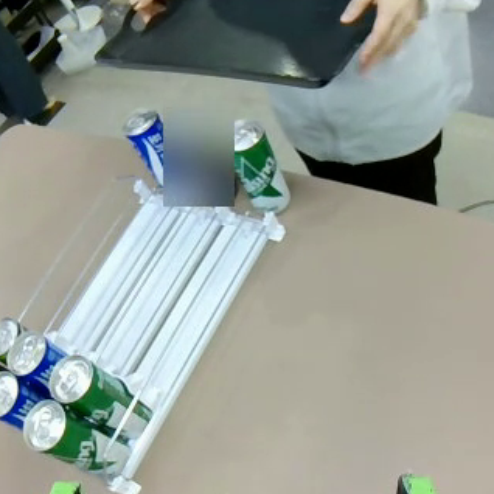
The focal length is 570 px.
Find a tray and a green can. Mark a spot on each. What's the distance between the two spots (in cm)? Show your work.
Tray: pixel (250, 20), depth ≈ 67.2 cm
Green can: pixel (258, 171), depth ≈ 66.0 cm
Offset in the image plane ≈ 21.3 cm
Depth offset = 67.2 - 66.0 = 1.2 cm
Distance = √(offset in the image plane² + depth offset²) = √(21.3² + 1.2²) = 21.3 cm
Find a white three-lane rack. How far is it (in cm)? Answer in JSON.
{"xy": [145, 319], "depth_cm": 71.2}
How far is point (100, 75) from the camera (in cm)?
268.3
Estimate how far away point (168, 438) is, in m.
0.633
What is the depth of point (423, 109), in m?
0.818
